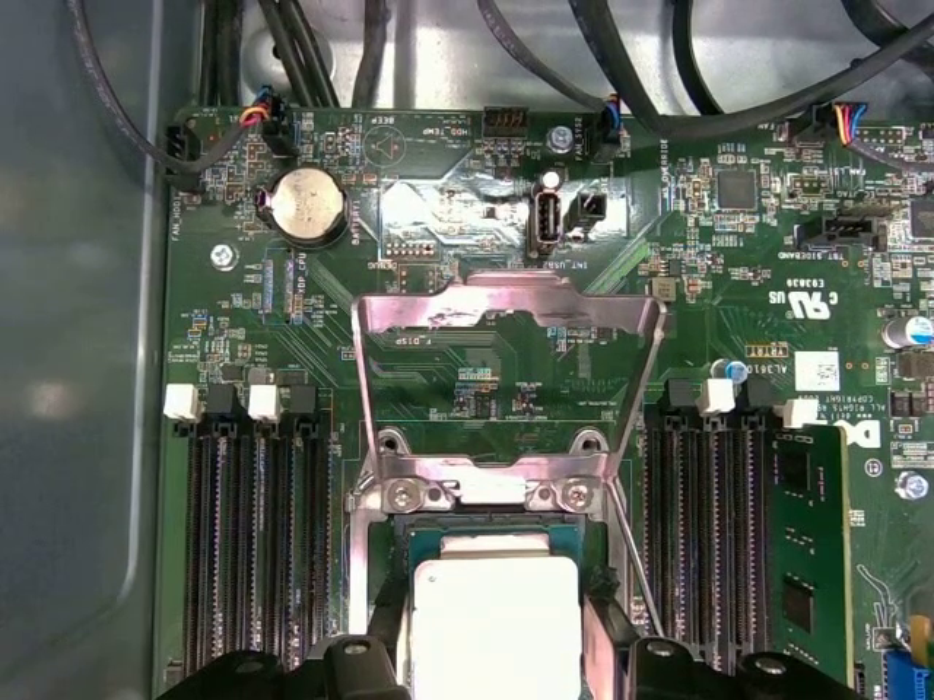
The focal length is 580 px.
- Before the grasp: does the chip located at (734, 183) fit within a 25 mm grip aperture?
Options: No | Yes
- Yes
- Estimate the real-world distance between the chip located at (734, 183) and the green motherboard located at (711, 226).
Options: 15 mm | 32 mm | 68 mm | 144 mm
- 15 mm
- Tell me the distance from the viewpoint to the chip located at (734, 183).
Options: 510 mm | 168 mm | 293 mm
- 168 mm
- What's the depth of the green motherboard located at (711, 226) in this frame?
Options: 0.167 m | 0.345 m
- 0.167 m
